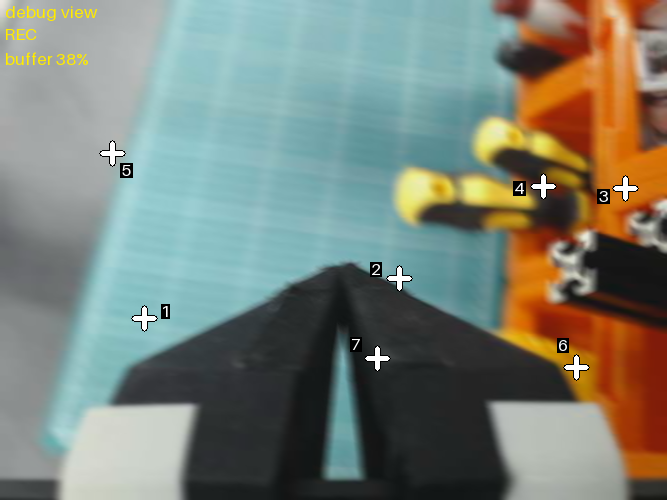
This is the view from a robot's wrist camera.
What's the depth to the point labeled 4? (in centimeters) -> ~33 centimetres.
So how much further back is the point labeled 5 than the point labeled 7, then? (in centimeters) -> ~40 centimetres.
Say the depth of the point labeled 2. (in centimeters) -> ~48 centimetres.
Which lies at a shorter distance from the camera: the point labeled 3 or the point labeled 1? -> The point labeled 3.
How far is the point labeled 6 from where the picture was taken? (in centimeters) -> ~31 centimetres.
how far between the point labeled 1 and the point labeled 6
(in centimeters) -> ~28 centimetres.
